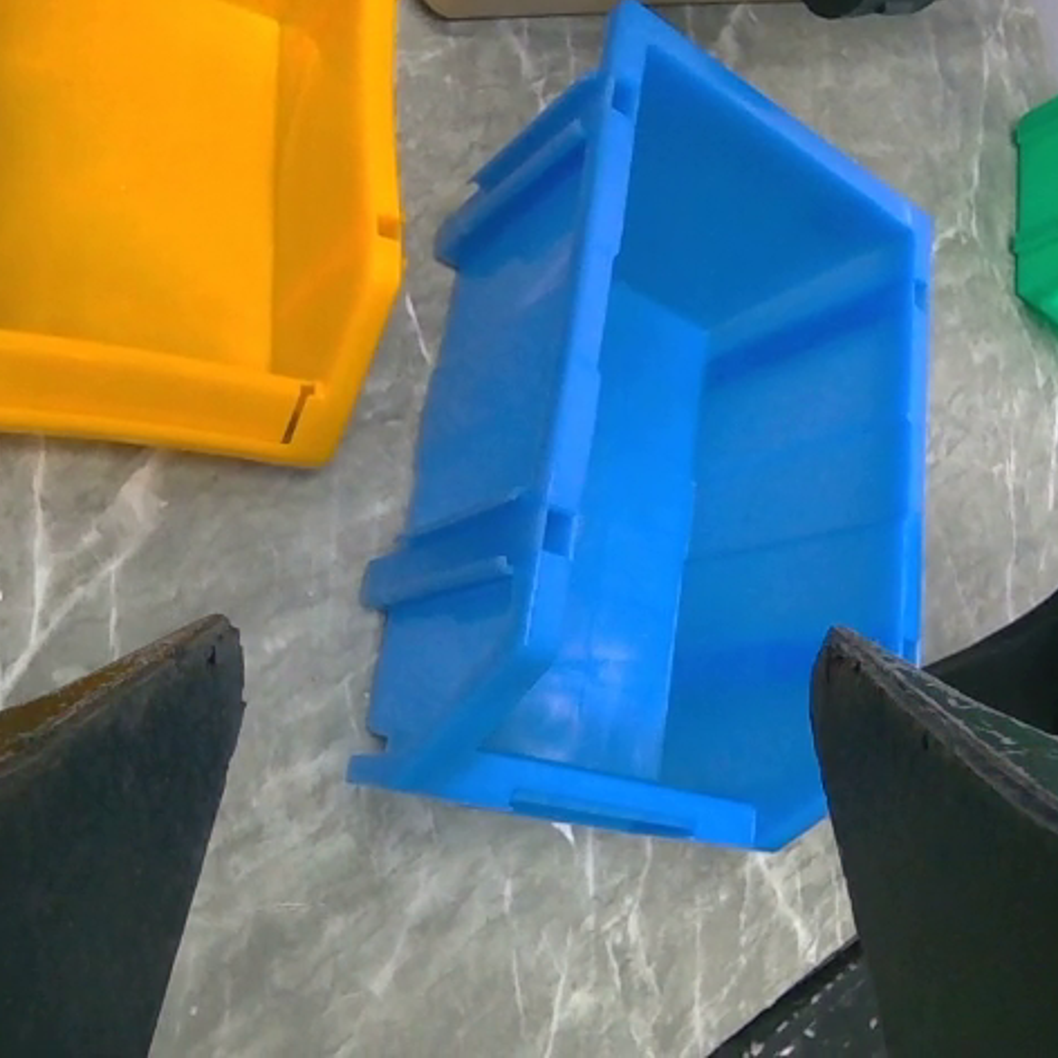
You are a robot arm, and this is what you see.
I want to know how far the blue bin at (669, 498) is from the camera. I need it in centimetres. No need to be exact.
42 centimetres
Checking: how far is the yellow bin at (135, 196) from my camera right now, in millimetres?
306 millimetres
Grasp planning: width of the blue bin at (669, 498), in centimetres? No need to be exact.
17 centimetres
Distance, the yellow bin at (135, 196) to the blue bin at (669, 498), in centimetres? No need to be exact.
23 centimetres
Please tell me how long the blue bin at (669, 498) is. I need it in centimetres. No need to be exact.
24 centimetres
